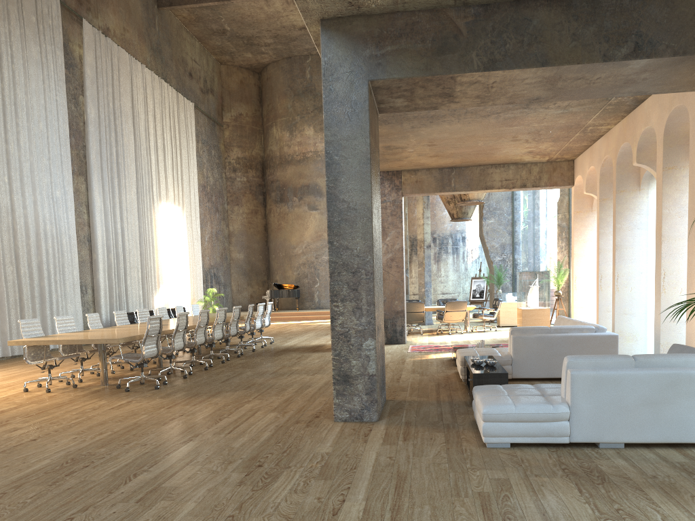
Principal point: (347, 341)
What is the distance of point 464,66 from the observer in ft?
18.0

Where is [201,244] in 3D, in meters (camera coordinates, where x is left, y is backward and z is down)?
(5.96, -24.32, -3.94)

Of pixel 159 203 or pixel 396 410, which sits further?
pixel 159 203

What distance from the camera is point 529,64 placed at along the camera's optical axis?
540 centimetres

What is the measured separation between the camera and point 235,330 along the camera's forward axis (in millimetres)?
12170

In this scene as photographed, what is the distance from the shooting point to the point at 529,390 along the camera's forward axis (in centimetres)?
528

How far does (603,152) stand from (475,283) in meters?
12.0

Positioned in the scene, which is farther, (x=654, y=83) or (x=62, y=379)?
(x=62, y=379)

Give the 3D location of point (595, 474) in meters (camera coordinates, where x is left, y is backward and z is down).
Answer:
(-1.70, -4.09, 0.92)

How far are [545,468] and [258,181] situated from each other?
26333 mm

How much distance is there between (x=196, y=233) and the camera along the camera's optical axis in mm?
23381

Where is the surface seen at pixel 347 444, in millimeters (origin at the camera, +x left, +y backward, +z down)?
(-3, -5097, 880)

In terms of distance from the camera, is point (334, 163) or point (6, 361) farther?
point (6, 361)

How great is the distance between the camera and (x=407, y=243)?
2012cm

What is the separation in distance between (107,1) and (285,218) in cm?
1163

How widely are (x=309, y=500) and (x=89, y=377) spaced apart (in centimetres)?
715

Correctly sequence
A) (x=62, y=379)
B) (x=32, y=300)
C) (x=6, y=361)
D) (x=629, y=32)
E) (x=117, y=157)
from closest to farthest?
(x=629, y=32)
(x=62, y=379)
(x=6, y=361)
(x=32, y=300)
(x=117, y=157)

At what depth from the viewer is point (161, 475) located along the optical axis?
4.40m

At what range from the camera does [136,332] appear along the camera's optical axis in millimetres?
8817

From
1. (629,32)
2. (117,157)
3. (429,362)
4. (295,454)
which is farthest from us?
(117,157)

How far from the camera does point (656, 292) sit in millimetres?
8253

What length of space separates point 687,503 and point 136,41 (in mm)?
20840

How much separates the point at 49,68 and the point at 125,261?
5.43 metres
